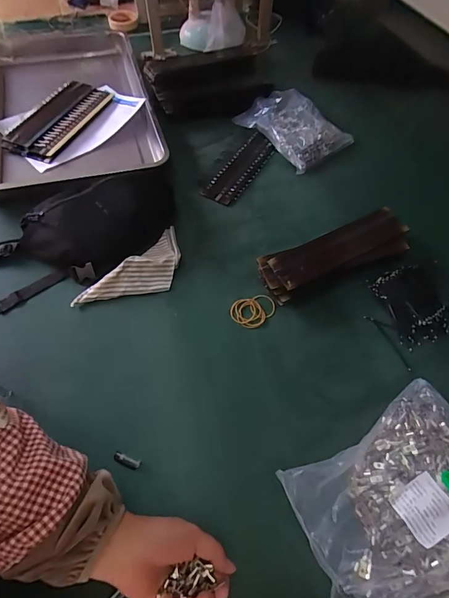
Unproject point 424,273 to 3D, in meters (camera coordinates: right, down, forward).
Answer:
(0.359, -0.047, 0.615)

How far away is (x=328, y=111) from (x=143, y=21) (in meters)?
0.615

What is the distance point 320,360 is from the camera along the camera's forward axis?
21.56 inches

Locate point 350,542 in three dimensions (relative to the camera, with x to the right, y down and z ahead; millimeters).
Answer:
(143, 276, 397)

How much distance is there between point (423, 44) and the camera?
0.753 meters

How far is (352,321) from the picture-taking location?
0.584 metres

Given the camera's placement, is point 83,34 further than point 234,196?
Yes

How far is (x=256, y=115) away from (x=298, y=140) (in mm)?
131

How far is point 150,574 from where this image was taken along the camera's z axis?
1.152ft

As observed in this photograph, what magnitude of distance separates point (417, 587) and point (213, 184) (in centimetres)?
70.7

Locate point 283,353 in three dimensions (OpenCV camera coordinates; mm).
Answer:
(94, 85, 551)

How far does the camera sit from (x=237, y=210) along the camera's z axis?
704 millimetres

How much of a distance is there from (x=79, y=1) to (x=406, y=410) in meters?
1.405

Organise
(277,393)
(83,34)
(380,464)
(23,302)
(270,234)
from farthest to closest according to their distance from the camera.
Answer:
(83,34), (270,234), (23,302), (277,393), (380,464)

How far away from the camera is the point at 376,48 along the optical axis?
0.792 metres

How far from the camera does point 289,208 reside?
28.15 inches

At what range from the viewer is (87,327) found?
56.3cm

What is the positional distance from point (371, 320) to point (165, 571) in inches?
17.63

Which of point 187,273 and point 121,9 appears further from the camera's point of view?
point 121,9

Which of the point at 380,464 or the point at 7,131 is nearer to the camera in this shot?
the point at 380,464

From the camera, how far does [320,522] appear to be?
1.325 feet

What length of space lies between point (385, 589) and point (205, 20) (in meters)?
1.327

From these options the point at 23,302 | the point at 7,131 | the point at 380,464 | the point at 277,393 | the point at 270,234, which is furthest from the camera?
the point at 7,131
